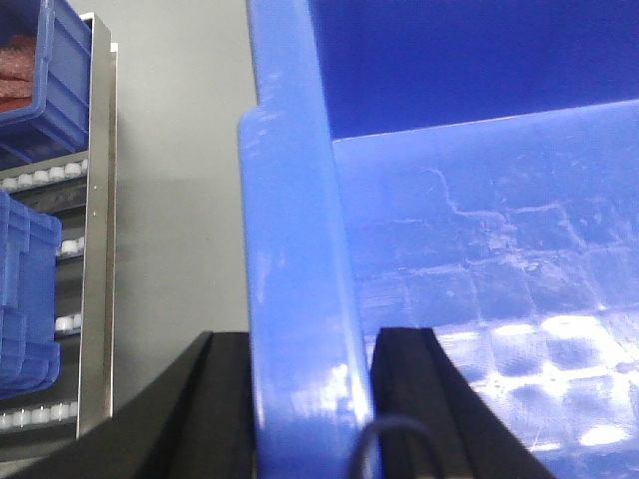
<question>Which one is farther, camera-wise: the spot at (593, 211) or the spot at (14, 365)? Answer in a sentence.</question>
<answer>It would be the spot at (14, 365).</answer>
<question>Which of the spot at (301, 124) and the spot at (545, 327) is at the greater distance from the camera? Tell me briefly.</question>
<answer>The spot at (545, 327), by depth.</answer>
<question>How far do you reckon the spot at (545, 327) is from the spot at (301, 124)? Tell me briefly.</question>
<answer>About 0.232m apart.</answer>
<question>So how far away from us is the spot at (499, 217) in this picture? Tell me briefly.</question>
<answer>Looks like 0.287m.</answer>
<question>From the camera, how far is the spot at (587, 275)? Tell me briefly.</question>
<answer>Roughly 0.272m.</answer>
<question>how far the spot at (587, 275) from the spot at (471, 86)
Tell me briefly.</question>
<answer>0.122m or so.</answer>
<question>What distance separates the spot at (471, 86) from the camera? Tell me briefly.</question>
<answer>Looks like 0.275m.</answer>
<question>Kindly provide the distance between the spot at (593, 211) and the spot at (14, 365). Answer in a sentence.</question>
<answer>It's about 0.914m.</answer>
